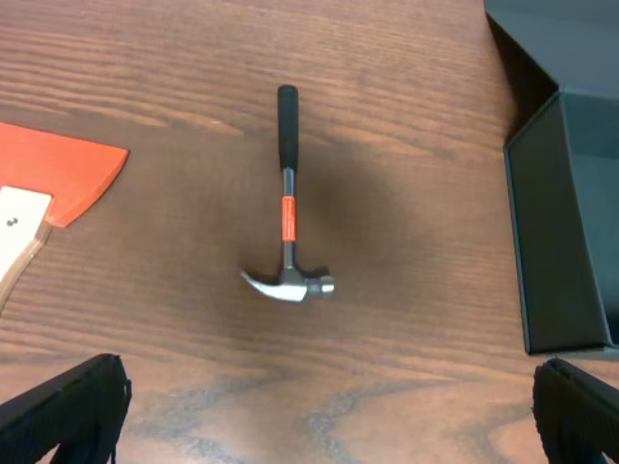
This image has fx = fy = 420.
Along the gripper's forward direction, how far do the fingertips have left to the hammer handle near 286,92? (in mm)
299
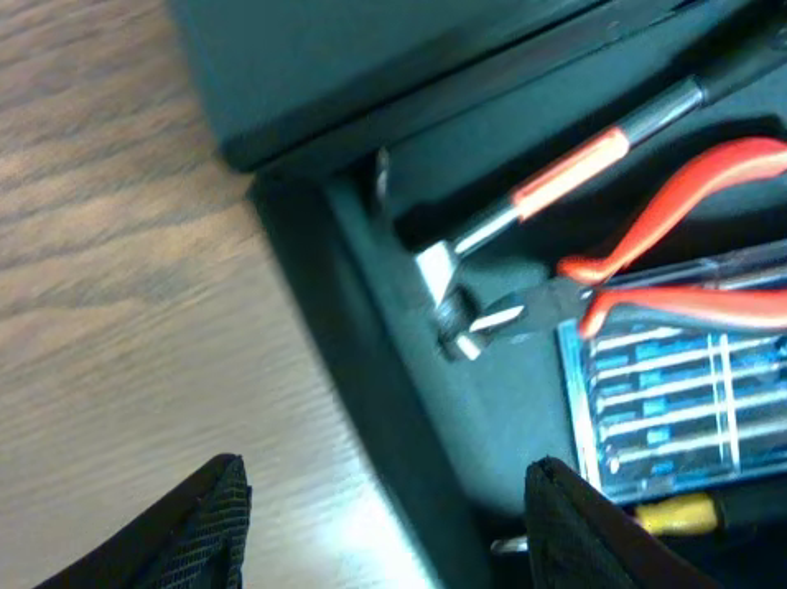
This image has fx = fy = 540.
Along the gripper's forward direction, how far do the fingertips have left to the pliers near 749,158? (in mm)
82
